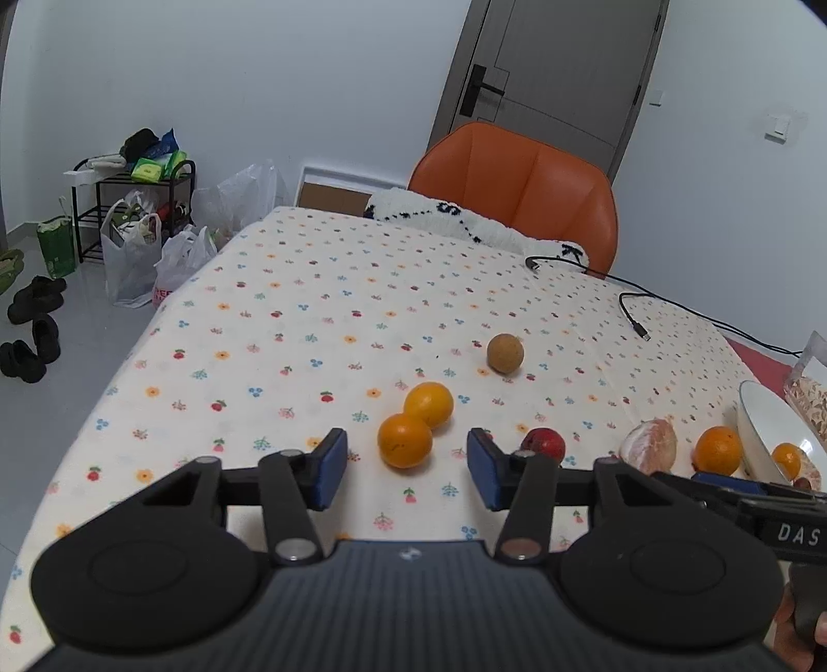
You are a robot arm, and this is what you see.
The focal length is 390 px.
> If I drag the tiny orange fruit near (x=403, y=437) straight away from the peeled pink segment, which way does it move in the image, right or left?
[1] right
[2] left
2
> If a cloth were dragged sideways across the view toward the right, which would be the final one it met, the peeled pink segment or the tiny orange fruit near (x=403, y=437)?
[1] the tiny orange fruit
[2] the peeled pink segment
2
